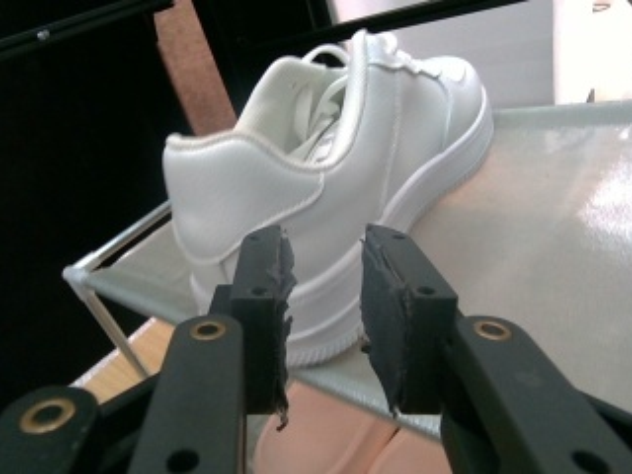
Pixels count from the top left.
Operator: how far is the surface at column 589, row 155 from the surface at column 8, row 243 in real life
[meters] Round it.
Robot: Estimated: 1.22 meters.
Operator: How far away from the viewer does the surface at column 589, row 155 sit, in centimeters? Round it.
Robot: It's about 26 centimeters away.
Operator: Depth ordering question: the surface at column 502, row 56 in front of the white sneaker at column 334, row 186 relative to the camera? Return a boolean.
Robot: false
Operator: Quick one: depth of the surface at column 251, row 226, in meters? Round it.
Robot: About 0.15 meters.
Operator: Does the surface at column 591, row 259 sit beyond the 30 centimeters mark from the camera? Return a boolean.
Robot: false
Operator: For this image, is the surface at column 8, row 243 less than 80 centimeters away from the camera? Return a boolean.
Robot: false
